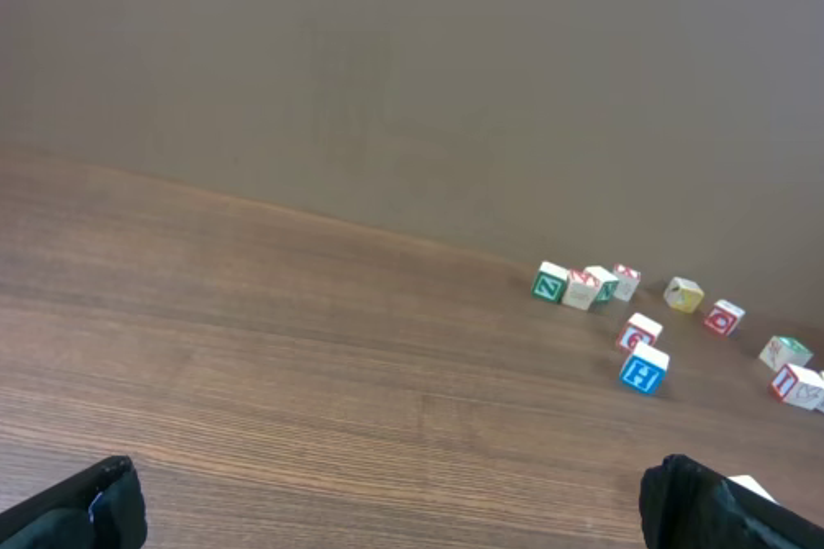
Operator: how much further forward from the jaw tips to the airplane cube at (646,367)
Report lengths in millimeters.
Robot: Counting only the direction the gripper points, the airplane cube at (646,367) is ahead of the jaw tips by 314 mm.
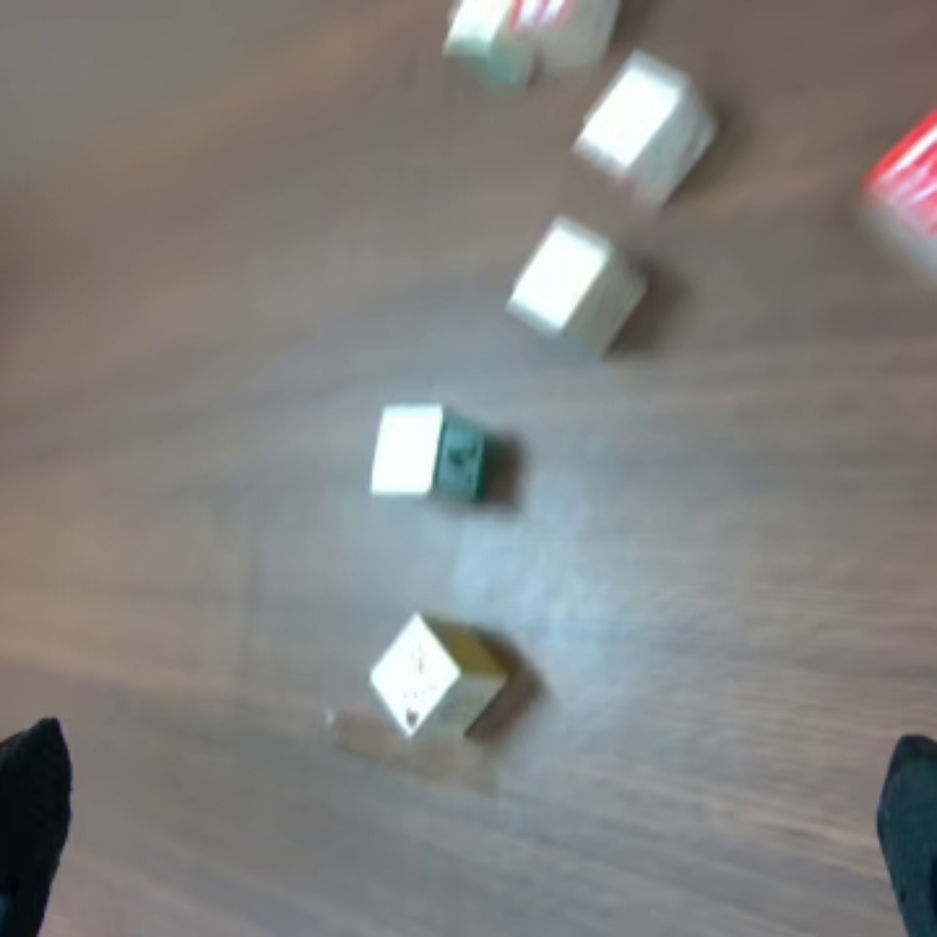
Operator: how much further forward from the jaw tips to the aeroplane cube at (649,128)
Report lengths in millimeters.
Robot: Counting only the direction the gripper points, the aeroplane cube at (649,128) is ahead of the jaw tips by 244 mm.
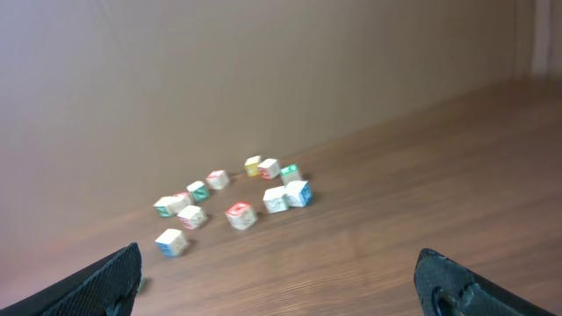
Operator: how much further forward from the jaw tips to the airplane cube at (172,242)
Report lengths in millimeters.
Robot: Counting only the direction the gripper points, the airplane cube at (172,242) is ahead of the jaw tips by 274 mm.
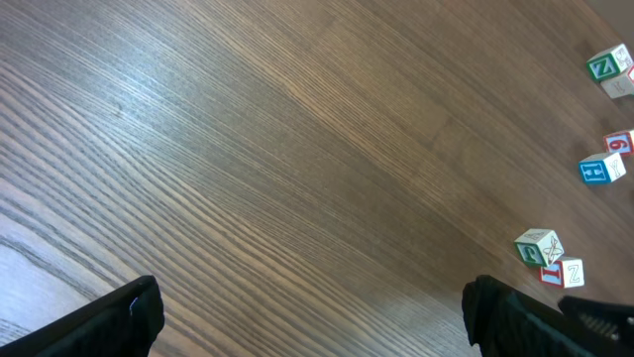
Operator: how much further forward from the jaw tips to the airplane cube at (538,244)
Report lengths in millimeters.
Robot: Counting only the direction the gripper points, the airplane cube at (538,244) is ahead of the jaw tips by 208 mm.
